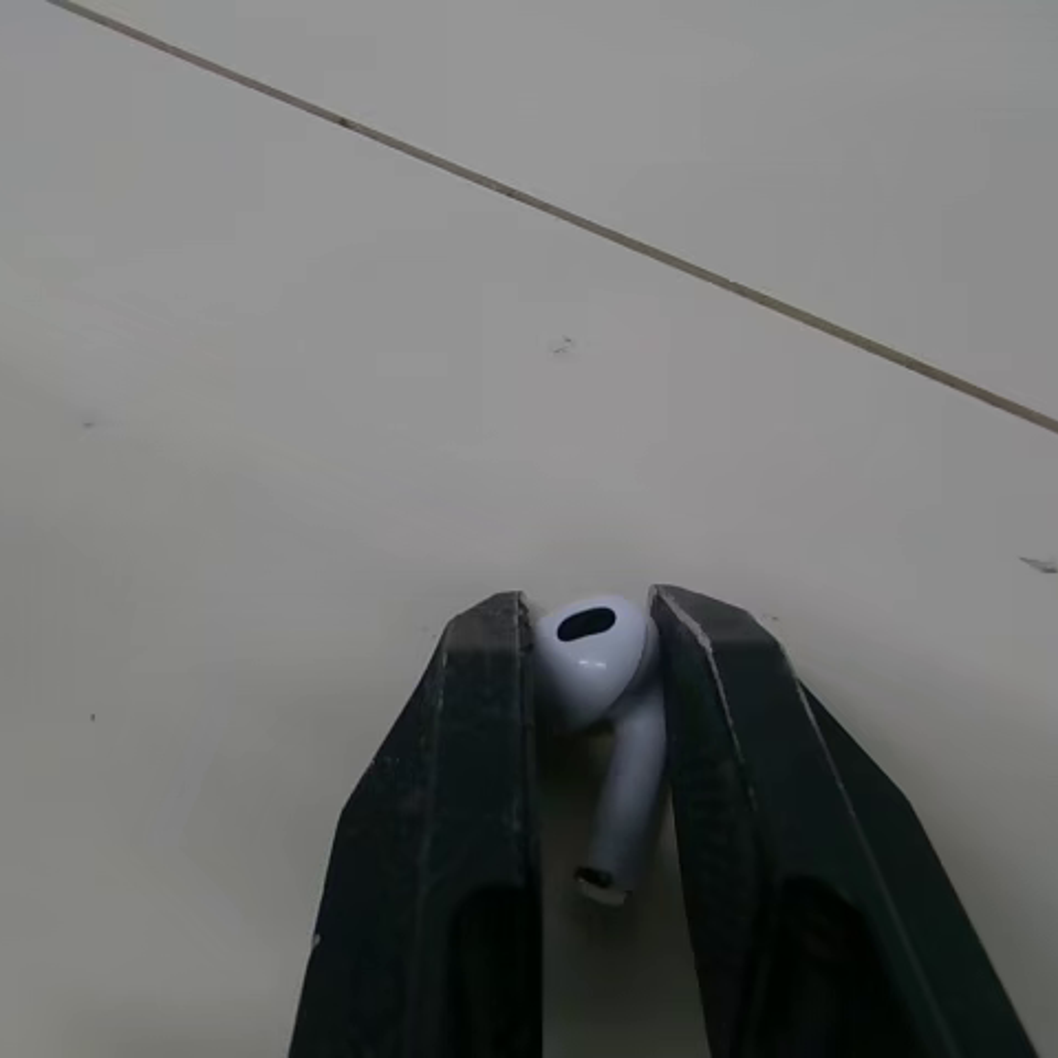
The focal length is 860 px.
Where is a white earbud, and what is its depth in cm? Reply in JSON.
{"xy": [598, 644], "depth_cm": 8.9}
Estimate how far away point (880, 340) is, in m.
0.13
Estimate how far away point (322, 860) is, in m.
0.08
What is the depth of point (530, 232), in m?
0.14
